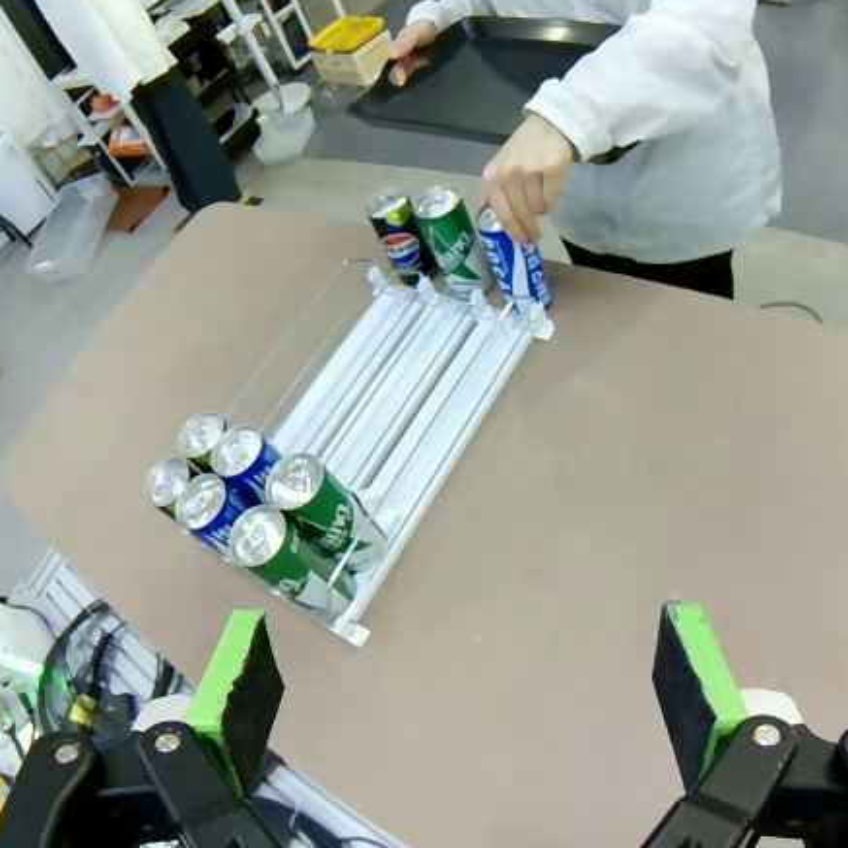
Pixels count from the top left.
which direction in depth does the black tray at pixel (x=491, y=63) travel to get to the green can at pixel (x=332, y=519): farther from the camera or closer to it? Answer in JSON.
Answer: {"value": "closer"}
Does the green can at pixel (x=332, y=519) come in narrower than 0.8 inches? Answer in JSON.
Answer: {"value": false}
In the photo, does the black tray at pixel (x=491, y=63) lie right or left of the green can at pixel (x=332, y=519)? Answer in JSON.
Answer: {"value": "right"}
The black tray at pixel (x=491, y=63) stays where it is. Does the green can at pixel (x=332, y=519) need to move up or down in the image to get there? Answer in JSON.
Answer: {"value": "up"}
